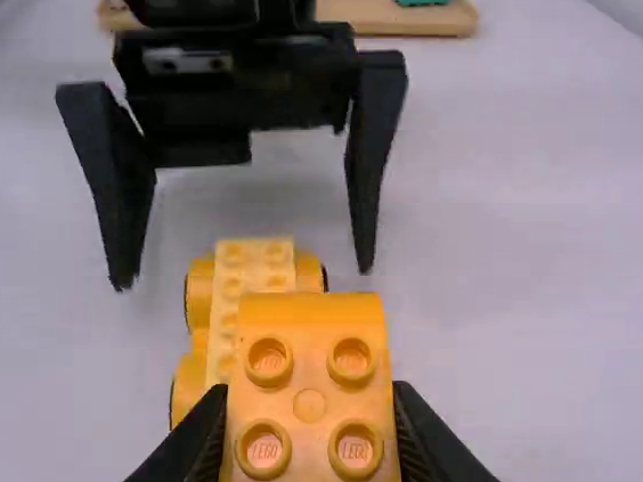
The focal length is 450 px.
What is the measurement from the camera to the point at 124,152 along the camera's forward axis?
184 mm

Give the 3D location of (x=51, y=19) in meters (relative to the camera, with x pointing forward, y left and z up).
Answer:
(0.433, 0.266, 0.218)

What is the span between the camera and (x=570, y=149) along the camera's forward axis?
1.057 ft

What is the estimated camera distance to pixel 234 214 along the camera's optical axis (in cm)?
25.4

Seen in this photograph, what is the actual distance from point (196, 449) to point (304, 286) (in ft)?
0.368

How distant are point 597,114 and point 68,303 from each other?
0.396 metres

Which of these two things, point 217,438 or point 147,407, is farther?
point 147,407

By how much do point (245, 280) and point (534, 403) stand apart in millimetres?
129

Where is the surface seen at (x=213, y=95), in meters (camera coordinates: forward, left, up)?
(0.192, 0.047, 0.063)

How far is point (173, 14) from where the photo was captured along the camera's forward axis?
150 millimetres

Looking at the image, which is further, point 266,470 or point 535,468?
point 535,468

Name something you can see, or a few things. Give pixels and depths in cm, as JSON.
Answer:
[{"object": "studded yellow block", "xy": [308, 406], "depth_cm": 8.7}]

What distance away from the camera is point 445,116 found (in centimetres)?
34.3

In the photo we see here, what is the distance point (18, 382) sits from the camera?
0.586 ft

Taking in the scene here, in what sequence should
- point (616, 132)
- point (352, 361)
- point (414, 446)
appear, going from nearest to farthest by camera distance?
point (414, 446) → point (352, 361) → point (616, 132)

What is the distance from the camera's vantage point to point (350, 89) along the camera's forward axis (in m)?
0.191

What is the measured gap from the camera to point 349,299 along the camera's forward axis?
0.339ft

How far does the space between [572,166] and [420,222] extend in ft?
0.432
